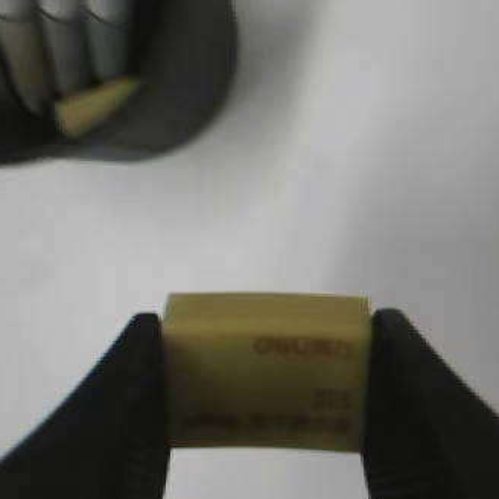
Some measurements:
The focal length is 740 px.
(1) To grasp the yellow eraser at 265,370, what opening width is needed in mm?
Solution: about 29 millimetres
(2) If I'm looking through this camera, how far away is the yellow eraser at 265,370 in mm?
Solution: about 108 millimetres
